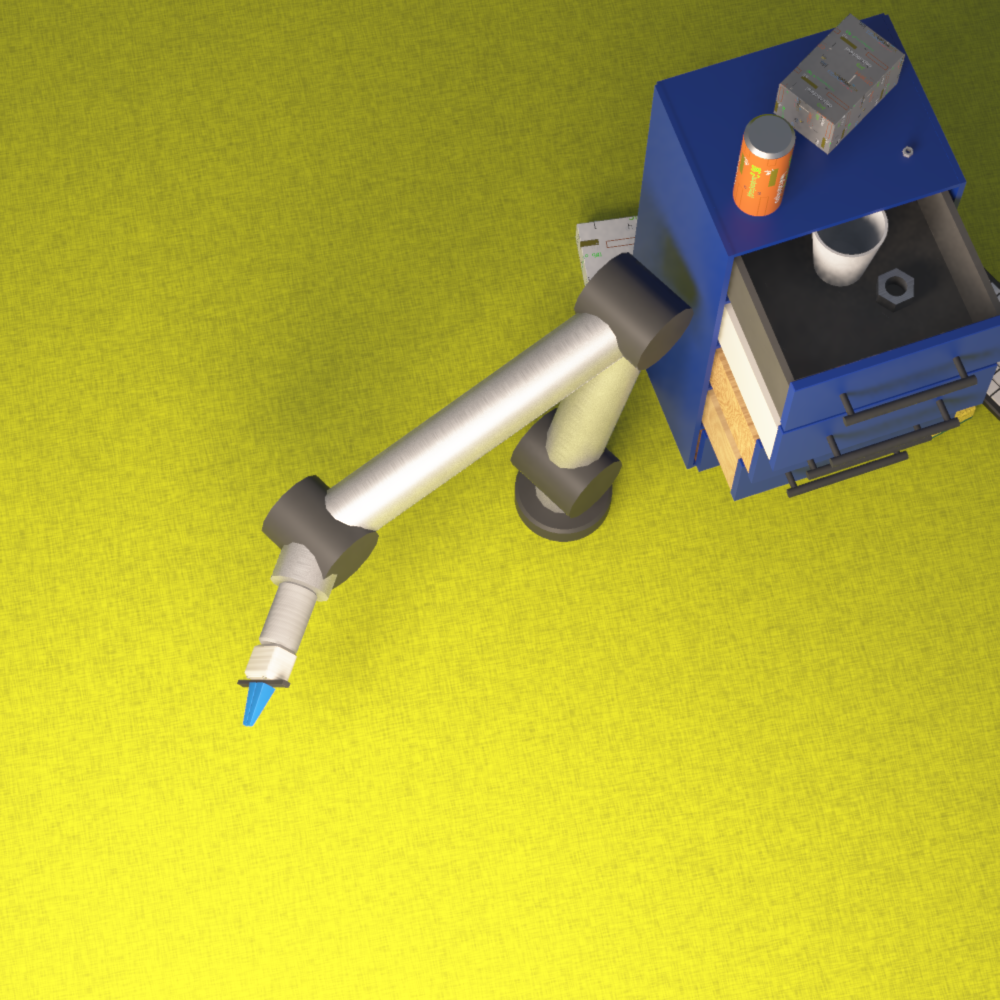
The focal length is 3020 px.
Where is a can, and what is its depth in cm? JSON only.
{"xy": [763, 164], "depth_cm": 311.6}
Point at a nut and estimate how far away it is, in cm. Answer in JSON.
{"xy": [894, 280], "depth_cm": 331.2}
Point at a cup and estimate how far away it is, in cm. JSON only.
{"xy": [848, 248], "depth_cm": 333.3}
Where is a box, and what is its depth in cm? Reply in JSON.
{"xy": [839, 83], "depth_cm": 321.8}
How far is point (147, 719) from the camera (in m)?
3.603
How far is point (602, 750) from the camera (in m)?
3.599
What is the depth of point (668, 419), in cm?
375.3
